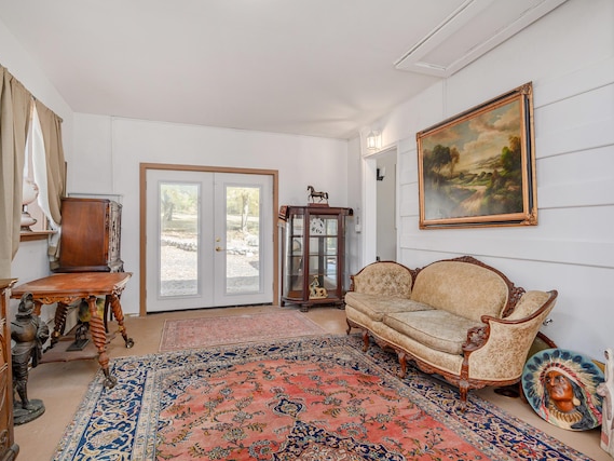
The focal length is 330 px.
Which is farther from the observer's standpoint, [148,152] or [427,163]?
[148,152]

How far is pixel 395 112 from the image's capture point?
4.04 meters

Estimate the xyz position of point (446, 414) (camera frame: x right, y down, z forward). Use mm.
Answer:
(879, 1159, 2078)

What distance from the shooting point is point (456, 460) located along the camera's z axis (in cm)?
165

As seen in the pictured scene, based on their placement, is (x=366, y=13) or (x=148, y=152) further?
(x=148, y=152)

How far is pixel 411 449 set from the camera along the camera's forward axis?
1.73 meters

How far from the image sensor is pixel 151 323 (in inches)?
160

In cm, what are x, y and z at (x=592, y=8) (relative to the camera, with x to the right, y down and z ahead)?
(179, -139, 206)

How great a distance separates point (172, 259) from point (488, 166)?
4003 millimetres

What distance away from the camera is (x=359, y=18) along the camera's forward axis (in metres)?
2.34

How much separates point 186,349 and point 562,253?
3.19m

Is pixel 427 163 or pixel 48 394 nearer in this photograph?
pixel 48 394

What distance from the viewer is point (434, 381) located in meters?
2.53

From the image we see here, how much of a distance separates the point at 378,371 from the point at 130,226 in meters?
3.62

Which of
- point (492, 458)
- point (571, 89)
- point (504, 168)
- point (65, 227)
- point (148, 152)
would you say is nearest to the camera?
point (492, 458)

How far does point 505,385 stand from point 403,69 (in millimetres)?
2726

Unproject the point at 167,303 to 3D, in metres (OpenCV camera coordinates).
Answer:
(-1.96, 1.03, 4.60)

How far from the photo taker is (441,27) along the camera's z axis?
7.90 ft

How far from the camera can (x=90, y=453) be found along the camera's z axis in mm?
1676

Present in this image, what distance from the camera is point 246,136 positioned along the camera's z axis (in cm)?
490

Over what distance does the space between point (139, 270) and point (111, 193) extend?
108 cm

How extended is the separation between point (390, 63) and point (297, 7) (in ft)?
3.64

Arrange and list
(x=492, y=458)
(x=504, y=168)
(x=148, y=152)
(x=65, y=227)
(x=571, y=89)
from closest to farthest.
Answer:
(x=492, y=458) < (x=571, y=89) < (x=504, y=168) < (x=65, y=227) < (x=148, y=152)
